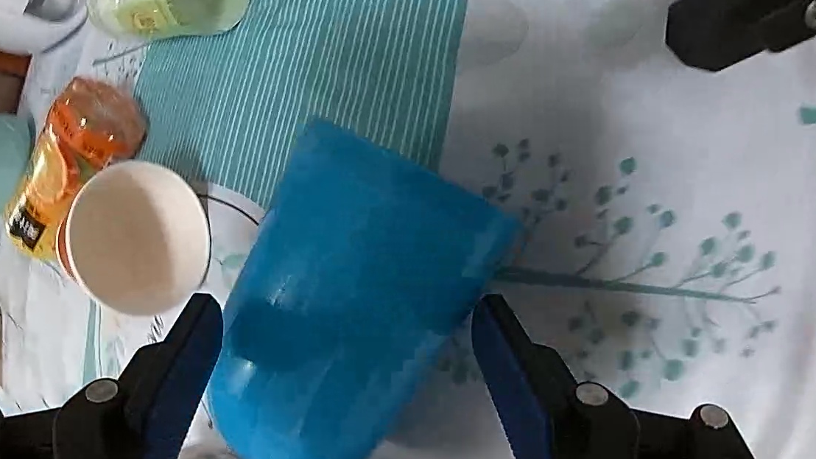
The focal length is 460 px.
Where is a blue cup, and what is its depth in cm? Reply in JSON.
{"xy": [374, 258], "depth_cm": 10.4}
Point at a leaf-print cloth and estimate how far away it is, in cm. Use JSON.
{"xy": [652, 211], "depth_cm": 11.5}
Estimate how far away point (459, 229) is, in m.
0.10
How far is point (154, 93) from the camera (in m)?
0.28
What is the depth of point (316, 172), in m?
0.11
